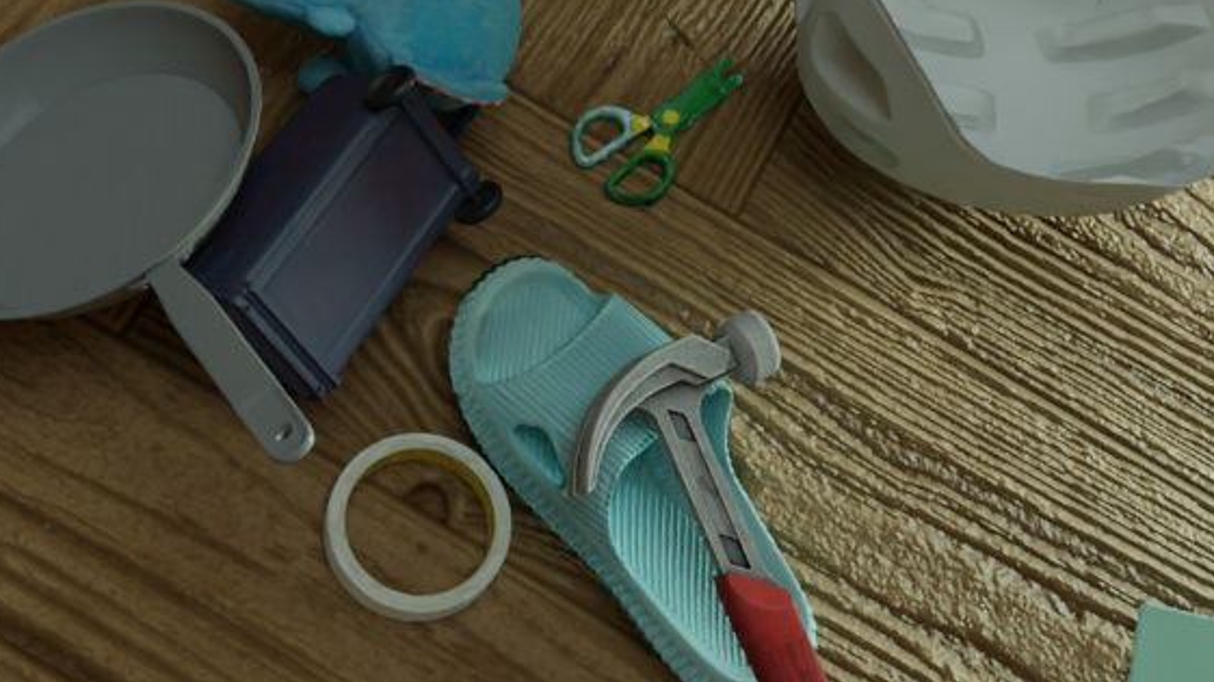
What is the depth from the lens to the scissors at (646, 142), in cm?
117.7
